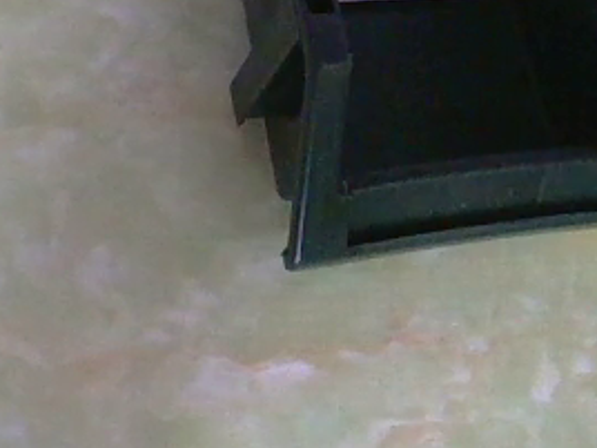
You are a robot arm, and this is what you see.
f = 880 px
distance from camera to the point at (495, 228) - 264 millimeters
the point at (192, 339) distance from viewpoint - 261 millimeters
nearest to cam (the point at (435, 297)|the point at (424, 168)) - the point at (424, 168)
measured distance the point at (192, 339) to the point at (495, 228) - 93 millimeters
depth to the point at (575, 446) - 290 millimeters
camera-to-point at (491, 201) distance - 259 millimeters
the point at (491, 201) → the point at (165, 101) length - 102 millimeters
